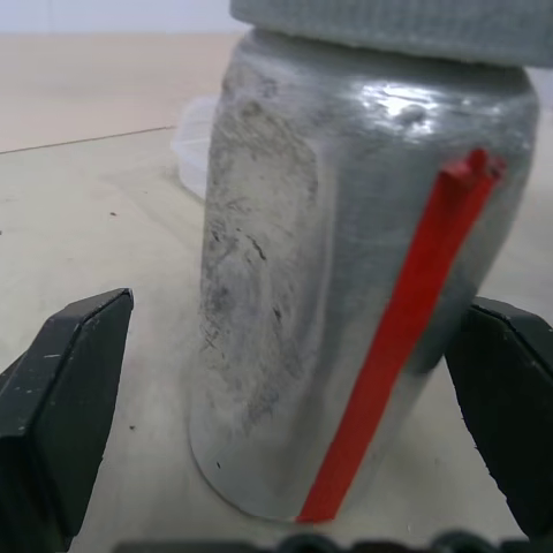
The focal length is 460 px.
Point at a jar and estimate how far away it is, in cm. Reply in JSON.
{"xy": [355, 288], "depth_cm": 6.4}
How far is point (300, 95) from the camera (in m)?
0.060
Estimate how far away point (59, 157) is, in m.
0.265
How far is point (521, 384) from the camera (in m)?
0.071
